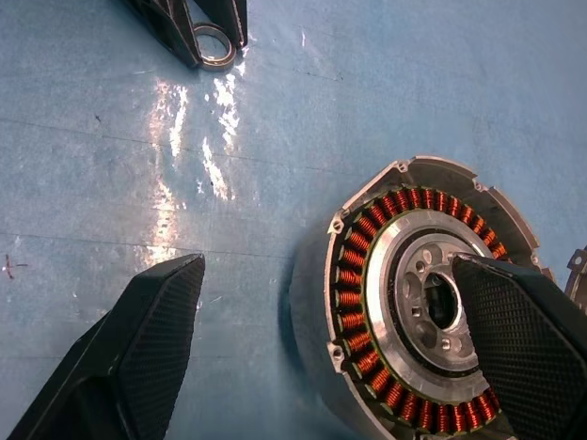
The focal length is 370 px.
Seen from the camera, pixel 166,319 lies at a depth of 7 cm.
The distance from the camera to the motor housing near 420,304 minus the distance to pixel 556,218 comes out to -12 cm.
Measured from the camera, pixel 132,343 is 6 cm away.
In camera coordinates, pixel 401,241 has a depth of 12 cm.
